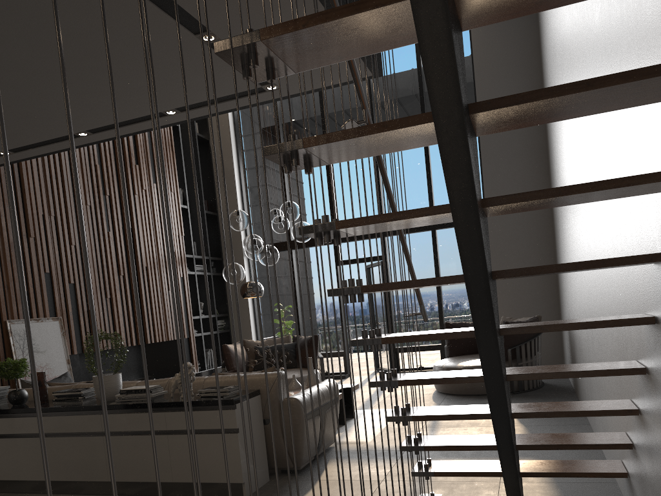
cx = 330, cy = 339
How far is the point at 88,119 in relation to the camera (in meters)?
3.72

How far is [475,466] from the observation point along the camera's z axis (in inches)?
134

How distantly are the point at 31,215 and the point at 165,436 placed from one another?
3596 mm

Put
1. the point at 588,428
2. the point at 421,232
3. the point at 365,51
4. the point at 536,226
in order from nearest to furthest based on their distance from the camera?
the point at 365,51 → the point at 588,428 → the point at 536,226 → the point at 421,232

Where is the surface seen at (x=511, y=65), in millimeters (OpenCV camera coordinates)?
(2733, -4141, 8529)

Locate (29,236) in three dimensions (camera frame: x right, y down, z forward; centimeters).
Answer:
(-328, -113, 616)

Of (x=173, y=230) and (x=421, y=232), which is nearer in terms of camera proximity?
(x=173, y=230)

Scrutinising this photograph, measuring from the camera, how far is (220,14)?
2.60m

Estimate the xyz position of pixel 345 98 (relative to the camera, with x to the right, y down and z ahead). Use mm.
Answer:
(249, -4134, 9674)

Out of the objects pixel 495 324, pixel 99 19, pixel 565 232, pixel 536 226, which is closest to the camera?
pixel 495 324

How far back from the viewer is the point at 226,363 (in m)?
7.97

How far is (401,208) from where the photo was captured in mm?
9524

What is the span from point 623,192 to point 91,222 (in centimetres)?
670

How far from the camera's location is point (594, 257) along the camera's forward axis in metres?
3.79

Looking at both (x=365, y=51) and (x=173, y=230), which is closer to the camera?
(x=365, y=51)

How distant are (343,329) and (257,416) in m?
5.87

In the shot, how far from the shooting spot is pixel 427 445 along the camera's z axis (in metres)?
3.13

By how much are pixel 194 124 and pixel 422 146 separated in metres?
8.99

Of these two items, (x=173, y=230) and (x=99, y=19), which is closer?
(x=99, y=19)

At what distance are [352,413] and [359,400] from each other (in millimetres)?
1184

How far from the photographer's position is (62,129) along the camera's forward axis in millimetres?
3863

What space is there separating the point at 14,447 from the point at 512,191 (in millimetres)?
7442

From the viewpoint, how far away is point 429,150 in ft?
30.4
